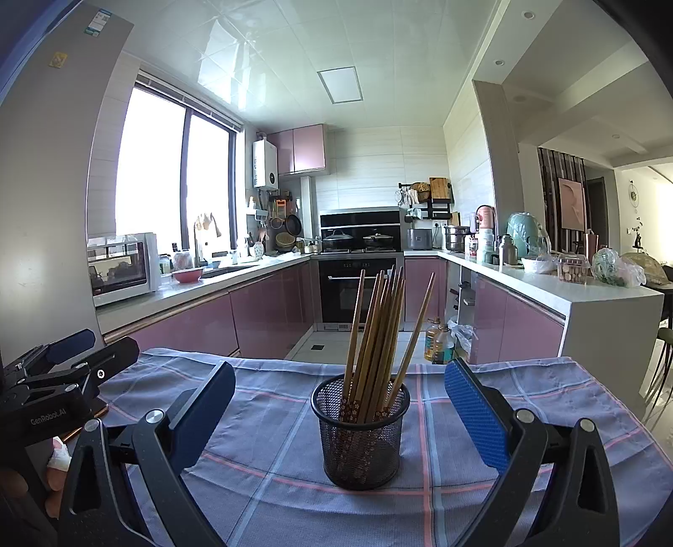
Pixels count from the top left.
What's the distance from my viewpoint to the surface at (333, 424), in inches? 7.2 in
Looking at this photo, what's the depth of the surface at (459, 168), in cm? 218.9 cm
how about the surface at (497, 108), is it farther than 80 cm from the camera yes
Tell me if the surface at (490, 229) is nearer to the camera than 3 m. yes
